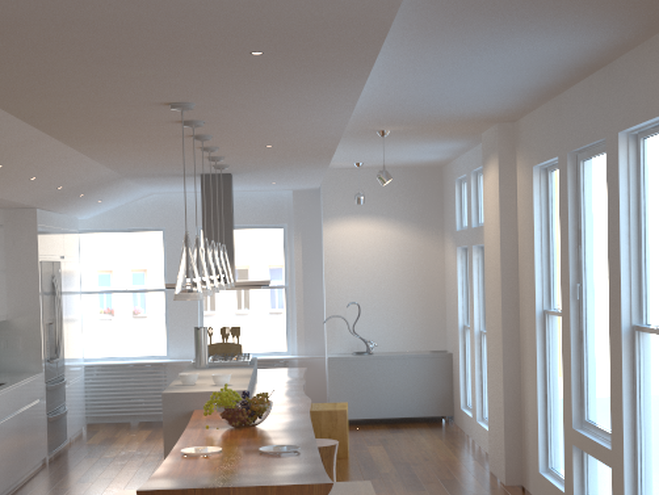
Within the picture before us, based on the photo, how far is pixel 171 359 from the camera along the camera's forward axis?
13.0 m

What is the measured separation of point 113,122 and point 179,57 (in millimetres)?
2085

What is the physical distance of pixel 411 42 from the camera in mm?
5422

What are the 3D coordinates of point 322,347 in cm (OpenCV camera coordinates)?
(-8, 112, 1295)

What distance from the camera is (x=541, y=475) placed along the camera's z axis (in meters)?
7.95

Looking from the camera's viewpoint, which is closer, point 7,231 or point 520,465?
point 520,465

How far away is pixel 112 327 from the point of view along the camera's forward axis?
13.1 m

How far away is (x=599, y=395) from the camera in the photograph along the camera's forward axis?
264 inches

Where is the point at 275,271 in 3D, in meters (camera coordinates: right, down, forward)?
(-0.61, 0.27, 13.18)

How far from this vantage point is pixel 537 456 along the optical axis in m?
8.06

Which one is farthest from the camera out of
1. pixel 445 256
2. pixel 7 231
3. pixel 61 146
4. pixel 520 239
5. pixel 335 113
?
pixel 445 256

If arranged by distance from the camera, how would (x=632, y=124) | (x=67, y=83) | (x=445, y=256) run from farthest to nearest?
1. (x=445, y=256)
2. (x=632, y=124)
3. (x=67, y=83)

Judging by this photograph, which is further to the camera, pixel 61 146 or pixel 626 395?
pixel 61 146

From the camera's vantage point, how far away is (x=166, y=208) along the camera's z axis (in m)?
13.0

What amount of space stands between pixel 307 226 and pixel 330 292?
88cm

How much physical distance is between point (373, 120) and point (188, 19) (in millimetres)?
4438

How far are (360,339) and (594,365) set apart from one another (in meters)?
5.83

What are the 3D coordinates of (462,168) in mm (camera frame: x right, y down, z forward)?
(1277, -750, 11191)

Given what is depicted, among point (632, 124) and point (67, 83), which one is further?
point (632, 124)

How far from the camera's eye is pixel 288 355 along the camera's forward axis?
13099 millimetres

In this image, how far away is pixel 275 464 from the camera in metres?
5.79

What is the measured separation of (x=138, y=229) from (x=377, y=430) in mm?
3578

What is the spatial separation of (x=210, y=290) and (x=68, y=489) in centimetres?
322
